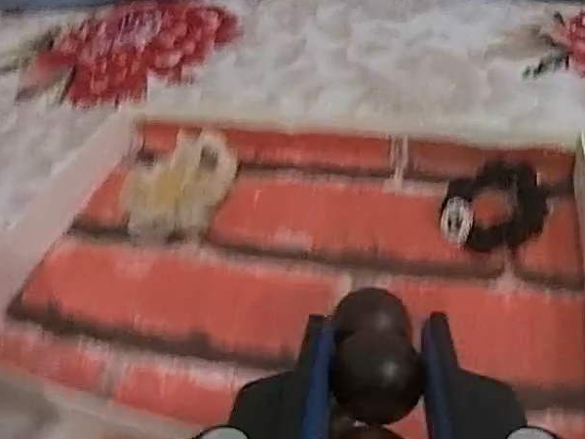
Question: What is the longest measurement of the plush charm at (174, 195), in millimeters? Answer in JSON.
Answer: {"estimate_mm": 84}

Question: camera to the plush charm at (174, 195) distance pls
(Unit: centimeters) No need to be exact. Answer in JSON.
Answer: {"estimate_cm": 35}

